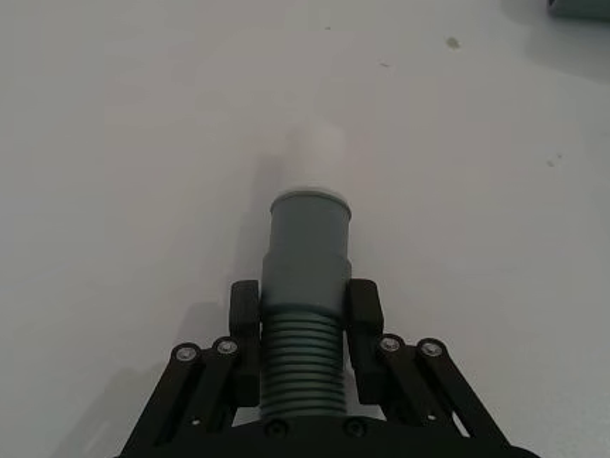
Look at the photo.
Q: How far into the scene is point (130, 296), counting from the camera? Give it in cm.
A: 16.5
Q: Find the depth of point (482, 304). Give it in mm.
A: 172
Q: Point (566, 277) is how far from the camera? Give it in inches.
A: 7.1
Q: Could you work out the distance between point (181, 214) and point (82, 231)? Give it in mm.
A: 32
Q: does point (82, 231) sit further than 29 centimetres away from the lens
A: no
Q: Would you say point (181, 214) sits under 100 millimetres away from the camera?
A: no
